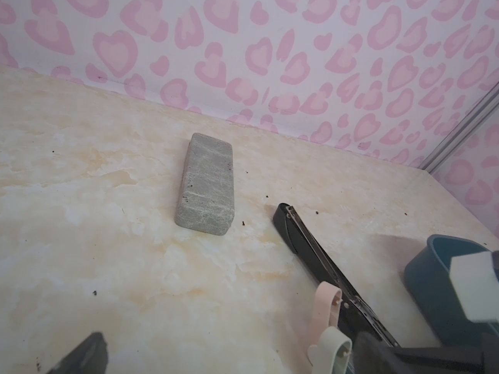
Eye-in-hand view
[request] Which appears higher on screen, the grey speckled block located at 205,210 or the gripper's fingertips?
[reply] the grey speckled block located at 205,210
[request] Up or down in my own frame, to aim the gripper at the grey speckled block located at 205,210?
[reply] down
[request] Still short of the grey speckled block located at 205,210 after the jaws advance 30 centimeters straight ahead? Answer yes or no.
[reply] no
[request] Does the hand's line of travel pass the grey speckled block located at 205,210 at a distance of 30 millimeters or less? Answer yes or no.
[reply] no
